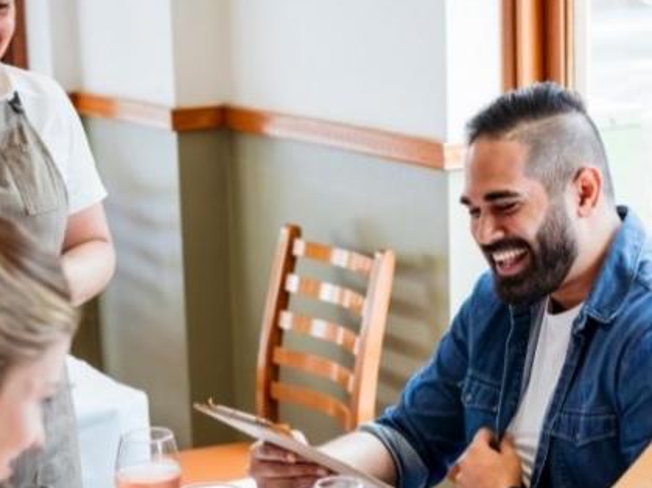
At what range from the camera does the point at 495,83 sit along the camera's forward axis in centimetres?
349

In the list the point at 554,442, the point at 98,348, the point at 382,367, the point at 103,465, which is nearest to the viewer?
the point at 554,442

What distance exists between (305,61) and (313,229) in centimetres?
42

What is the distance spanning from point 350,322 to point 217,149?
30.6 inches

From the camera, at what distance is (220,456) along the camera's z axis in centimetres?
389

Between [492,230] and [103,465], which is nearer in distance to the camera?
[492,230]

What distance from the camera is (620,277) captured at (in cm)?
224

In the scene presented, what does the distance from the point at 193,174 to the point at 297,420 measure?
756mm

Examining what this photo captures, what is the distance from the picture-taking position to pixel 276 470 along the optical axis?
7.19 feet

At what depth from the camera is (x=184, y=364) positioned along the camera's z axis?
4.53 meters

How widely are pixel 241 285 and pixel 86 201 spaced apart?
1.75 m

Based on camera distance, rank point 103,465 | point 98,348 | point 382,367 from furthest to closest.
point 98,348 > point 382,367 > point 103,465

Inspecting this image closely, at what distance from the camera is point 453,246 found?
138 inches

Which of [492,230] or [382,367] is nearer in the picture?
[492,230]

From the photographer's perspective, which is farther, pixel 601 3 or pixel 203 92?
pixel 203 92

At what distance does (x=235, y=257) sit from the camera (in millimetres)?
4515

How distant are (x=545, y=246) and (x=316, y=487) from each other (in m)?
0.63

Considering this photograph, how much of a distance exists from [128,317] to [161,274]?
1.07 feet

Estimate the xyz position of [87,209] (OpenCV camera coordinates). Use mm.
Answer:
(-406, -60, 2772)

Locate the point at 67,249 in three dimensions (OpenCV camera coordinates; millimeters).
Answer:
(-437, 9, 2753)

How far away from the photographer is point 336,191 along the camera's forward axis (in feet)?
13.0

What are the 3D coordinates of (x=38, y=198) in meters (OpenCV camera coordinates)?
(-0.47, -0.07, 2.65)

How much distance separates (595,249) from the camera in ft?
7.55
